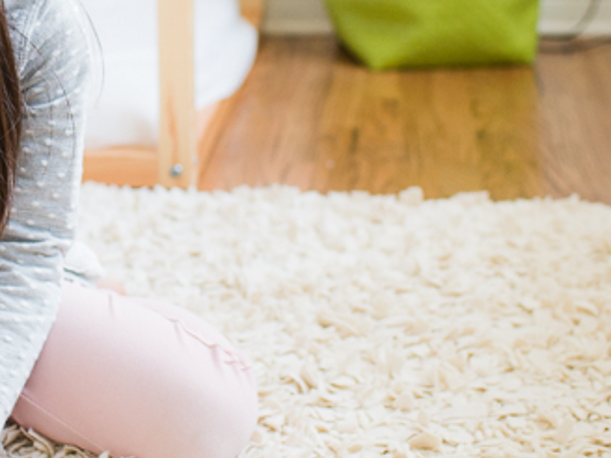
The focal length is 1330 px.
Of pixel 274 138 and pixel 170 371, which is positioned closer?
pixel 170 371

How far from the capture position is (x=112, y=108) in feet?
4.40

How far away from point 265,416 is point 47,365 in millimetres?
161

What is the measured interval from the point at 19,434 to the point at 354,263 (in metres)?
0.38

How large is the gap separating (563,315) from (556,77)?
30.1 inches

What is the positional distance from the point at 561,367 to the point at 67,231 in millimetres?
379

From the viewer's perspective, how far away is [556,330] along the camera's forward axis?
104 cm

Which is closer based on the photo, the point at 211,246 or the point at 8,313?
the point at 8,313

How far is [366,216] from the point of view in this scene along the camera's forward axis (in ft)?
4.11

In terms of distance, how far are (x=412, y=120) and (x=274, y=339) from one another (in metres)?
0.63

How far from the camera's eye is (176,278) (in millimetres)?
1116

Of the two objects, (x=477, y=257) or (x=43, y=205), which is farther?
(x=477, y=257)

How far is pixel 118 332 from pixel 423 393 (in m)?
0.24

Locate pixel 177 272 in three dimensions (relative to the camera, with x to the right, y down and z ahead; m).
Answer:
(-0.11, 0.04, 1.13)

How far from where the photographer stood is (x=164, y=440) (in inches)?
32.5

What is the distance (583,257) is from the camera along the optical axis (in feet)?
3.83

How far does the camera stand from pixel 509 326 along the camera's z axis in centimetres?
104

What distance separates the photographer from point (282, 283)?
3.63ft

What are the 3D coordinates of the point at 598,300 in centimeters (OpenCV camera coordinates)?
(23, 6, 108)

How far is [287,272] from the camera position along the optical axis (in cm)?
113

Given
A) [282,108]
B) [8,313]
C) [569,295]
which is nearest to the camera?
[8,313]

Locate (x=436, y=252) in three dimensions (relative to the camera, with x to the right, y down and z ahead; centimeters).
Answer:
(11, 2, 117)

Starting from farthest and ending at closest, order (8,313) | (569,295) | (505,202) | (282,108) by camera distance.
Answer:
(282,108) > (505,202) > (569,295) > (8,313)
